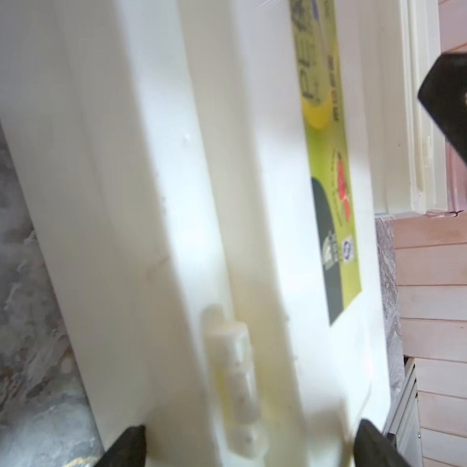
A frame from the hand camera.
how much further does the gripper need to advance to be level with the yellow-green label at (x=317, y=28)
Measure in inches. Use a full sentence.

The forward offset of the yellow-green label at (x=317, y=28) from the gripper's fingertips along the gripper's axis is 1.7 in.

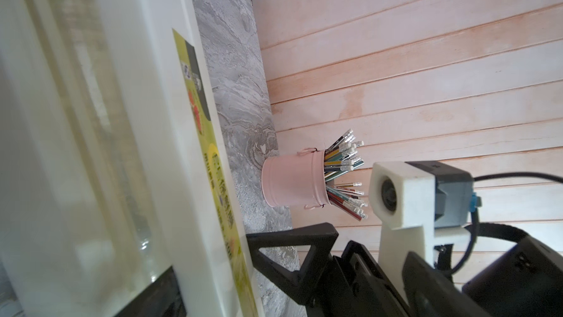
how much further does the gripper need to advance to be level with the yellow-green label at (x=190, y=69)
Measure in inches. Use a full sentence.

The forward offset of the yellow-green label at (x=190, y=69) from the gripper's fingertips along the gripper's axis is 1.1 in.

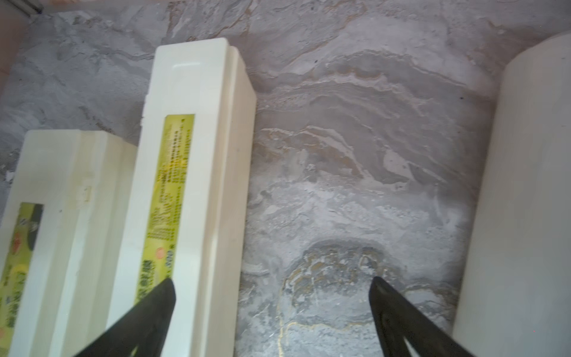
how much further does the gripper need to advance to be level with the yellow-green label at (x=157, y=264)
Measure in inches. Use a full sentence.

The forward offset of the yellow-green label at (x=157, y=264) from the gripper's fingertips along the gripper's axis is 1.8 in.

